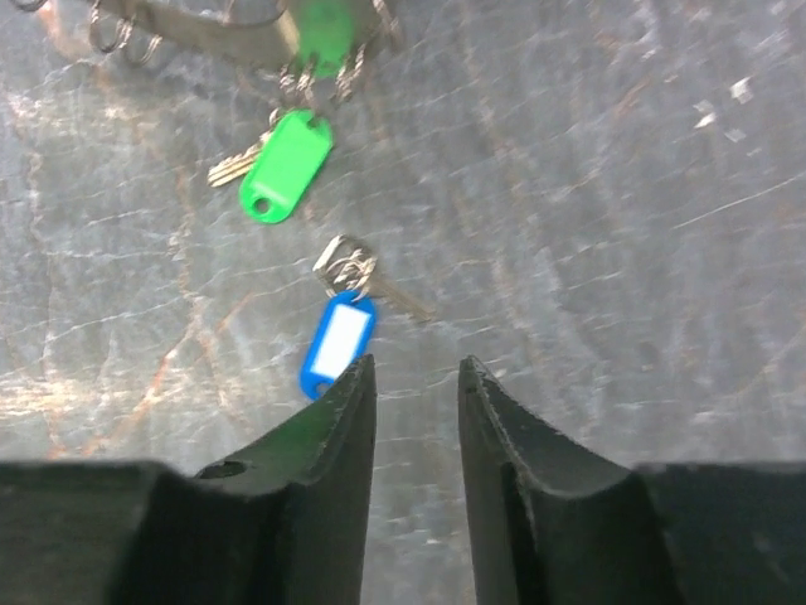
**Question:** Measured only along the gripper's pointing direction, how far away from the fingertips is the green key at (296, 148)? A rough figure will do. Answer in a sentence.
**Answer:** The axial distance from the jaws to the green key at (296, 148) is 4 inches.

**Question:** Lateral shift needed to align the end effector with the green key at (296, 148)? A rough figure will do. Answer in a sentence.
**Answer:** The TCP must translate sideways to align with the green key at (296, 148), by 2 inches left.

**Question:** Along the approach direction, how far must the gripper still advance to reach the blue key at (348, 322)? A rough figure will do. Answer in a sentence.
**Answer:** Measured along the approach axis, the fingertips are short of the blue key at (348, 322) by 2 inches.

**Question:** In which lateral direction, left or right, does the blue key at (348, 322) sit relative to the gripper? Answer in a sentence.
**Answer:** The blue key at (348, 322) is positioned to the gripper's left.

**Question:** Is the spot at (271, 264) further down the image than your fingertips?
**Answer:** No.

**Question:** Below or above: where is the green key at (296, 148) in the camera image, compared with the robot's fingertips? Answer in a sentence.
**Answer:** In the camera image, the green key at (296, 148) is above the robot's fingertips.

